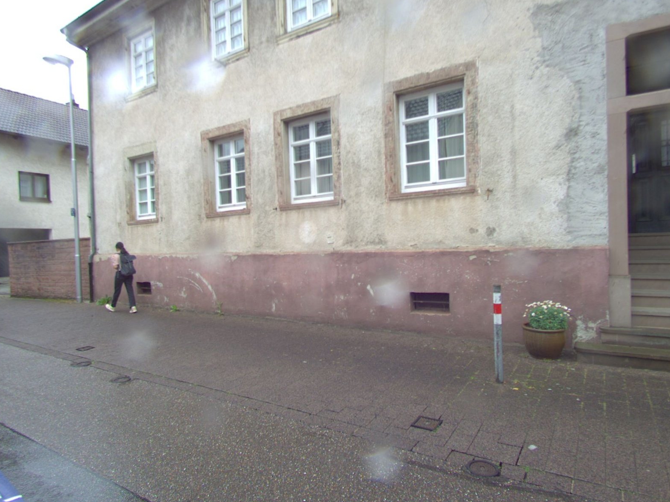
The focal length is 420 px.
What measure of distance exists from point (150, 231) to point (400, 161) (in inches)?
243

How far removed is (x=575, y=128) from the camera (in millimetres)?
5149

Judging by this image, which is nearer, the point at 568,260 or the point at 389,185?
the point at 568,260

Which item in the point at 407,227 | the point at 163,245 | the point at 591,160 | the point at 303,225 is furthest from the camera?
the point at 163,245

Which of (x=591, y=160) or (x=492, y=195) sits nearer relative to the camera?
(x=591, y=160)

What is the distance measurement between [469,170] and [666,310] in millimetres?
2690

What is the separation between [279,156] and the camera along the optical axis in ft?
24.6

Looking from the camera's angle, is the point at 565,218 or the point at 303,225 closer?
the point at 565,218

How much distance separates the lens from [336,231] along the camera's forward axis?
693 centimetres

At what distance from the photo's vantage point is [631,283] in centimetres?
488

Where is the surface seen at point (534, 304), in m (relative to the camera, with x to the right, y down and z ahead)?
(2.31, 0.60, 5.05)

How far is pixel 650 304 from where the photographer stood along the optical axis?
5190mm

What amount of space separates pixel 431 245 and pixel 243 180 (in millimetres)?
4581

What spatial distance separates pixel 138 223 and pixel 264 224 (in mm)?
3963

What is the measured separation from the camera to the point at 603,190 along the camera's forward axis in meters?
5.02

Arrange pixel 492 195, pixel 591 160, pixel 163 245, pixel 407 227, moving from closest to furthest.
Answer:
pixel 591 160, pixel 492 195, pixel 407 227, pixel 163 245

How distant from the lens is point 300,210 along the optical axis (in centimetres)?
732

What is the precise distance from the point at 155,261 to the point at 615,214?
335 inches

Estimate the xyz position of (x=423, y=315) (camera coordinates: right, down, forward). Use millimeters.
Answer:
(1262, 892, 6126)

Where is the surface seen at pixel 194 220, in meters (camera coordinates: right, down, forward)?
(-2.95, -0.62, 8.78)

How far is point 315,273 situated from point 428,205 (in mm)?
2166

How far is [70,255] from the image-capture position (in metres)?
11.5

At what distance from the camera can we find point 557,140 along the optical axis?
5.23 m
